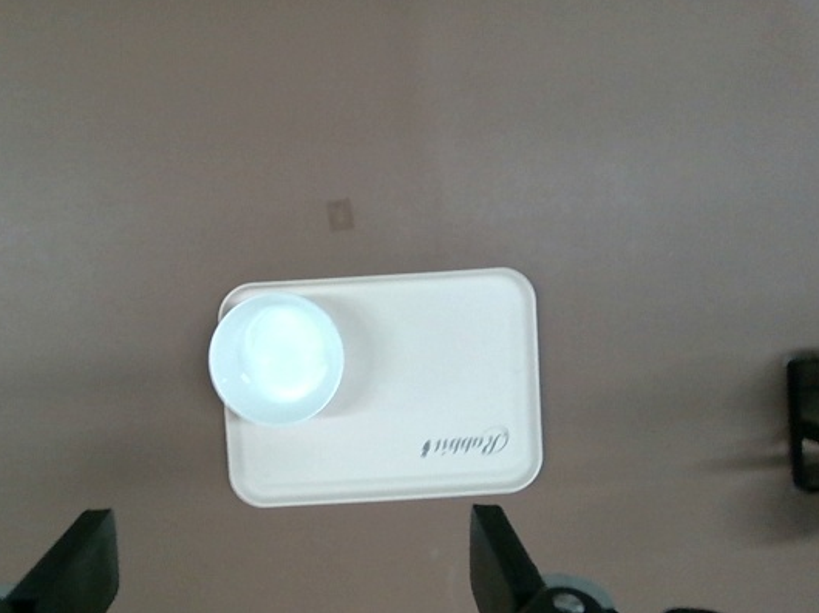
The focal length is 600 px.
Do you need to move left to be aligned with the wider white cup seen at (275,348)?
yes
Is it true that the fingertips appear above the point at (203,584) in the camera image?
yes
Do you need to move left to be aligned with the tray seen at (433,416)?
no
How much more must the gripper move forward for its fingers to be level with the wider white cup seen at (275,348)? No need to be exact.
40 cm
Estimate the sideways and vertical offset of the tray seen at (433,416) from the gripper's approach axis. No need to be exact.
11 cm to the right, then 10 cm down
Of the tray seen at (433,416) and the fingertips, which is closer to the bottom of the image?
the fingertips
